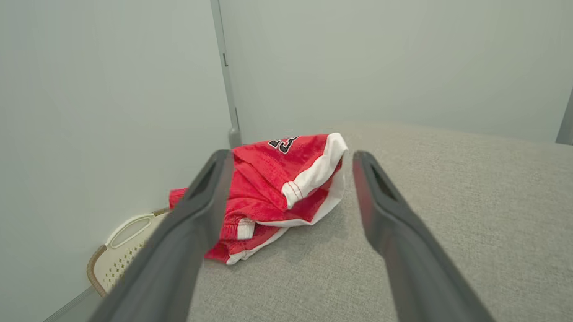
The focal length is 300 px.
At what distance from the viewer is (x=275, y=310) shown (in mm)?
275

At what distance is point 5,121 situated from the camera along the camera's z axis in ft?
1.571

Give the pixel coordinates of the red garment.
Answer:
(284, 184)

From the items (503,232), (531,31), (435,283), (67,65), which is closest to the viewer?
(435,283)

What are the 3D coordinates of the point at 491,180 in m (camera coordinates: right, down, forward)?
(0.256, 0.024, 0.377)

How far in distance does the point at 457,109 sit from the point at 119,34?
2.707 ft

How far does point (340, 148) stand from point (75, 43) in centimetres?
54.3

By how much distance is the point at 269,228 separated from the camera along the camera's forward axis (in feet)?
1.062

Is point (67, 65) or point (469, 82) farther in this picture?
point (469, 82)

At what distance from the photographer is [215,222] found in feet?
0.284

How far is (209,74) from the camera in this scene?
801mm

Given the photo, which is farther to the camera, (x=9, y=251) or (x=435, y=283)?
(x=9, y=251)

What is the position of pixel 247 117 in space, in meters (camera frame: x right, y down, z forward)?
(-0.150, -0.169, 1.153)

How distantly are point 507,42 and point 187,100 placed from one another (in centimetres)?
77.6

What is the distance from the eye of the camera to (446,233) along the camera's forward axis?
12.38 inches

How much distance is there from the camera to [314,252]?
1.039 feet

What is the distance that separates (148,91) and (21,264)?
0.422 metres

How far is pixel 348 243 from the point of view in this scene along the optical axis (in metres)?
0.320
